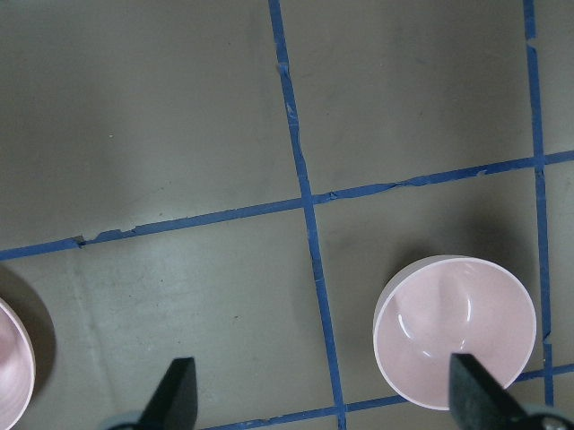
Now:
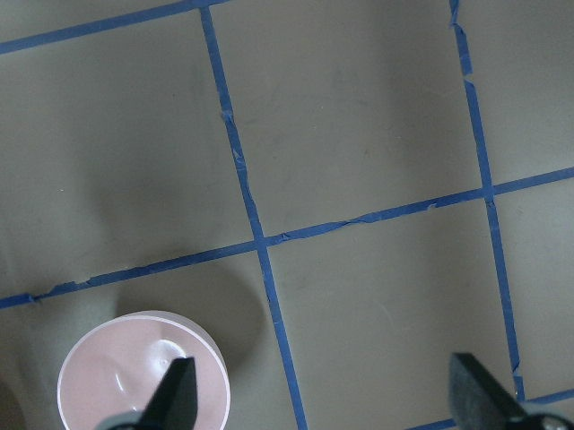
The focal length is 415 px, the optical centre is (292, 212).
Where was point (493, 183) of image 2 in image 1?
[545, 152]
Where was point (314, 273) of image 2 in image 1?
[358, 234]
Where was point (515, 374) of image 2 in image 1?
[545, 341]
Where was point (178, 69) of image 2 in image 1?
[235, 16]
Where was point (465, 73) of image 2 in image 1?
[528, 38]
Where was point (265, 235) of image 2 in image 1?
[313, 192]
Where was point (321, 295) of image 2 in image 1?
[364, 255]
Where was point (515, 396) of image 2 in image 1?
[543, 363]
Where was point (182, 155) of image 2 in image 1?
[234, 107]
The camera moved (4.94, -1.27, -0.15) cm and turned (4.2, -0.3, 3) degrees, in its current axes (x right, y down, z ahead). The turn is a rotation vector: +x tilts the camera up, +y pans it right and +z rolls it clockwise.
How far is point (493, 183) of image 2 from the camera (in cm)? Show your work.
Same point in image 1: (545, 152)
Lens distortion: small
Corrected for the turn = (545, 152) rotated by (-4.2, 0.3, -3) degrees = (543, 170)
Shift in x = 543 − 493 = 50 px
Pixels from centre = 543 − 292 = 251 px
Depth = (focal length × move right − pixels from centre × move ahead) ÷ shift = (415 × 4.94 − 251 × (-0.15)) ÷ 50 = (2050.1 − (-37.65)) ÷ 50 = 2087.75 ÷ 50 = 41.8 cm
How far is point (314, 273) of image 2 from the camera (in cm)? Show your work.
Same point in image 1: (358, 234)
Lens distortion: small
Corrected for the turn = (358, 234) rotated by (-4.2, 0.3, -3) degrees = (363, 261)
Shift in x = 363 − 314 = 49 px
Pixels from centre = 363 − 292 = 71 px
Depth = (focal length × move right − pixels from centre × move ahead) ÷ shift = (415 × 4.94 − 71 × (-0.15)) ÷ 49 = (2050.1 − (-10.65)) ÷ 49 = 2060.75 ÷ 49 = 42.1 cm
